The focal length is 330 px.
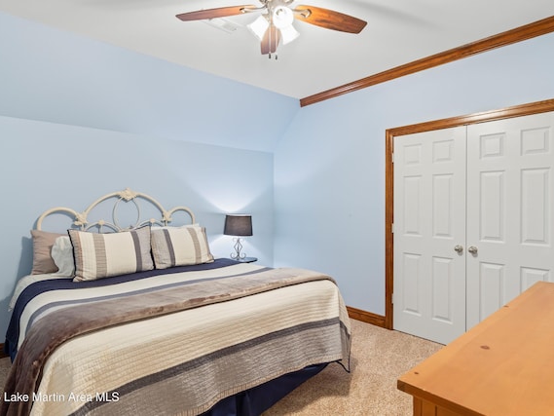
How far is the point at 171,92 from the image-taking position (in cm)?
339

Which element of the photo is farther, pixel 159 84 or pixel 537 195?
pixel 159 84

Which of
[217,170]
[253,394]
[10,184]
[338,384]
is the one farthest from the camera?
[217,170]

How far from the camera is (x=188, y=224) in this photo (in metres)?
3.91

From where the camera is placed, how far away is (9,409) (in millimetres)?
1370

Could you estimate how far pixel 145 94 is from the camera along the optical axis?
10.8 ft

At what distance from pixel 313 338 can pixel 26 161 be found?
2776 millimetres

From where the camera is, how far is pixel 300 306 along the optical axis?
2.17 meters

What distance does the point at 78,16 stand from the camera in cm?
233

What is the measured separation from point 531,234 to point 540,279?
0.34 metres

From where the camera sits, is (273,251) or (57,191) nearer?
(57,191)

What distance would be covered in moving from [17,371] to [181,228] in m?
1.91

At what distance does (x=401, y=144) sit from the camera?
130 inches

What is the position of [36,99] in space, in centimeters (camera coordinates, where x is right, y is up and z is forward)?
(-203, 91, 282)

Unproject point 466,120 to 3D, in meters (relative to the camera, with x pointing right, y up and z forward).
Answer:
(1.62, 0.75, 2.86)

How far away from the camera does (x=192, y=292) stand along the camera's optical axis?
199cm

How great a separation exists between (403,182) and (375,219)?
0.49m

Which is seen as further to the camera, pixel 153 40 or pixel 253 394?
pixel 153 40

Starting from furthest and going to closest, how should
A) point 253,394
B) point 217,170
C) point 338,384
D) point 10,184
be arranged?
point 217,170 > point 10,184 > point 338,384 > point 253,394

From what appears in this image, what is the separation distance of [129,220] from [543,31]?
3910 millimetres

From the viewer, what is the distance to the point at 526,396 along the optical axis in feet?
2.35

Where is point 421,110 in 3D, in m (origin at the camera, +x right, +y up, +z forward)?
(1.37, 0.93, 3.19)

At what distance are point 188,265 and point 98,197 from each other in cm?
112
